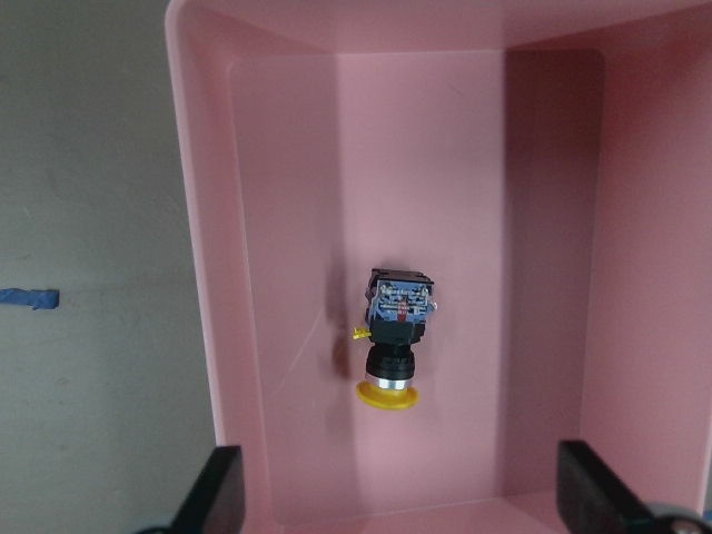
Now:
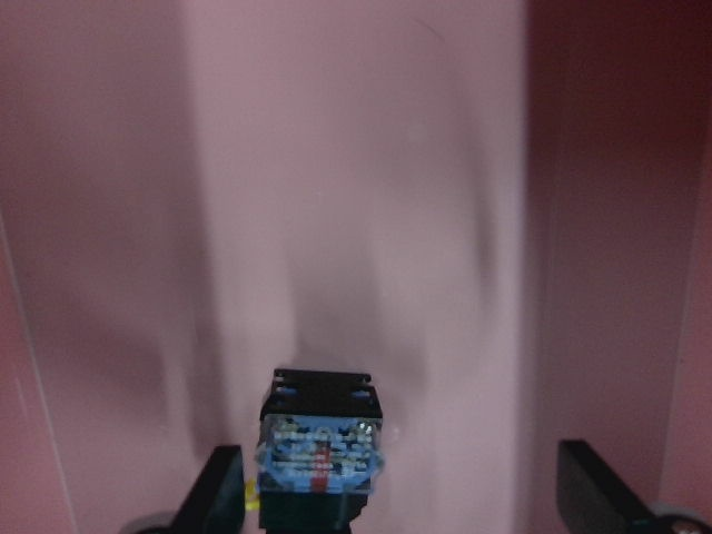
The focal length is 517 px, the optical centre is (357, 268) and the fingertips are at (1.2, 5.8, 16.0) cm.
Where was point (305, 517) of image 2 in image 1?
[394, 337]
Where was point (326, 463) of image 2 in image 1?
[406, 306]
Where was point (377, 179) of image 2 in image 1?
[428, 167]
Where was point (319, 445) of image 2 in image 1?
[403, 297]
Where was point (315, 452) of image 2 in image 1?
[401, 300]
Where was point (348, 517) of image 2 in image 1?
[415, 337]
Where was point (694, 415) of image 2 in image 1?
[600, 297]
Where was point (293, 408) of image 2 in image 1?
[390, 278]
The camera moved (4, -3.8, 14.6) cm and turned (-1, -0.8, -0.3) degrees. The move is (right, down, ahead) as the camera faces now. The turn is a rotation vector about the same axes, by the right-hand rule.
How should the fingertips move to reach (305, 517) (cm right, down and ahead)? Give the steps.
Same point in image 1: (394, 337)
Lens distortion: small
Corrected for the turn = (394, 337) rotated by (1, 0.8, 0.3) degrees = (401, 328)
Disparity in y = 328 - 517 = -189 px
Pixels from centre = 328 - 268 = 60 px
Depth = (focal length * move down - pixels from centre * move ahead) / disparity = (517 * (-3.8) - 60 * 14.6) / (-189) = (-1964.6 - 876) / (-189) = -2840.6 / (-189) = 15.0 cm
Right of the camera = (x - centre x) * depth / focal length = (305 - 357) * 15.0 / 517 = -1.5 cm
Down from the camera = (y - centre y) * depth / focal length = (517 - 268) * 15.0 / 517 = 7.2 cm
Offset = (right, down, depth) - fingertips = (-1.5, 7.2, 15.0) - (1.2, 5.8, 16.0) = (-2.7, 1.4, -1.0) cm
If I closed now, would that point be between the fingertips? maybe
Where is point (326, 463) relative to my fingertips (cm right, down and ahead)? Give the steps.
Same point in image 1: (406, 306)
Lens distortion: small
Corrected for the turn = (406, 306) rotated by (1, 0.8, 0.3) degrees = (413, 297)
Disparity in y = 297 - 463 = -166 px
Pixels from centre = 297 - 268 = 29 px
Depth = (focal length * move down - pixels from centre * move ahead) / disparity = (517 * (-3.8) - 29 * 14.6) / (-166) = (-1964.6 - 423.4) / (-166) = -2388 / (-166) = 14.4 cm
Right of the camera = (x - centre x) * depth / focal length = (326 - 357) * 14.4 / 517 = -0.9 cm
Down from the camera = (y - centre y) * depth / focal length = (463 - 268) * 14.4 / 517 = 5.4 cm
Offset = (right, down, depth) - fingertips = (-0.9, 5.4, 14.4) - (1.2, 5.8, 16.0) = (-2.1, -0.4, -1.6) cm
If I closed now, would that point be between the fingertips? maybe
